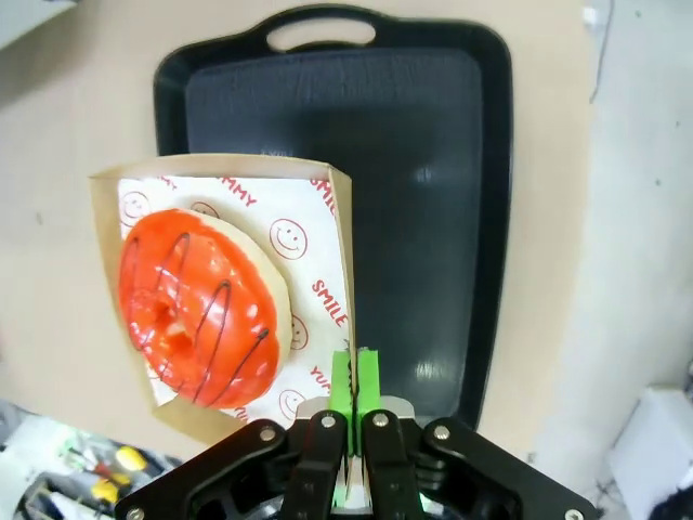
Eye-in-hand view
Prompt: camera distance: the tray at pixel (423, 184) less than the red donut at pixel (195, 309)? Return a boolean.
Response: False

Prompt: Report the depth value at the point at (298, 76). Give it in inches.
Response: 11.4 inches

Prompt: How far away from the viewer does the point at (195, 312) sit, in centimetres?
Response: 13.4 centimetres

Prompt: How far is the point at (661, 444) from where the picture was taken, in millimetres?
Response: 1114 millimetres

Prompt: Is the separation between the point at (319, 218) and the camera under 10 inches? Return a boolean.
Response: True

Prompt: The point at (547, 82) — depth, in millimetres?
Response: 268 millimetres

